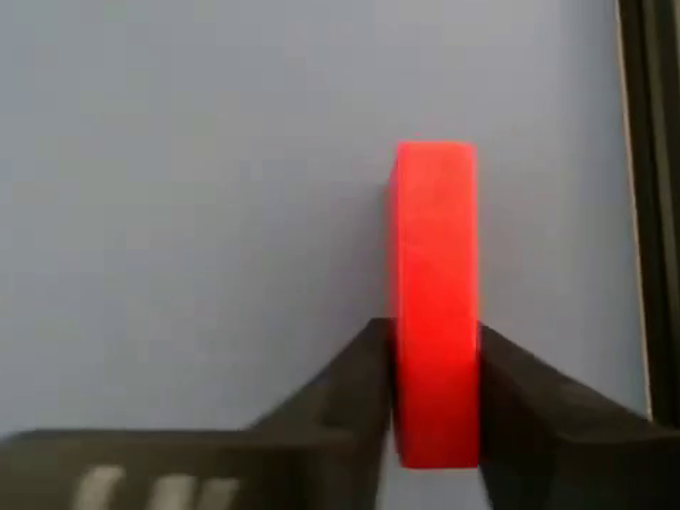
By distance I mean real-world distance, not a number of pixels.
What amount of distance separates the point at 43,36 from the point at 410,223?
90mm

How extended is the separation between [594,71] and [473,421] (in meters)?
0.09

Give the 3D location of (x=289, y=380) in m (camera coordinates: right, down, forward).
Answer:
(-0.010, 0.027, 0.098)

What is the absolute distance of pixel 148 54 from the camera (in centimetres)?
10.4

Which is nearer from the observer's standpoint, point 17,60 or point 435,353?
point 435,353

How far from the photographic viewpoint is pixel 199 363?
0.10 meters

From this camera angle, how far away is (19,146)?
0.333ft

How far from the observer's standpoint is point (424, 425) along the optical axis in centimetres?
8.0

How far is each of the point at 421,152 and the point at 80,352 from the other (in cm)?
7.9

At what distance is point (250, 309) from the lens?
99mm

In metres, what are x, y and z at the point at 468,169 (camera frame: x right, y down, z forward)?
(0.023, -0.016, 0.082)

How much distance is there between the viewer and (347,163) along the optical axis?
0.10 meters

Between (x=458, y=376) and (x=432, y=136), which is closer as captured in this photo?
(x=458, y=376)

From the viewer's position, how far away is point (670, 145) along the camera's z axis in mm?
102

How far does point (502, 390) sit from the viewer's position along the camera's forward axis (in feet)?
0.24

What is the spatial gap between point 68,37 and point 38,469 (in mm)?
99

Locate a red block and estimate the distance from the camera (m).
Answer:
(434, 255), 0.082 m
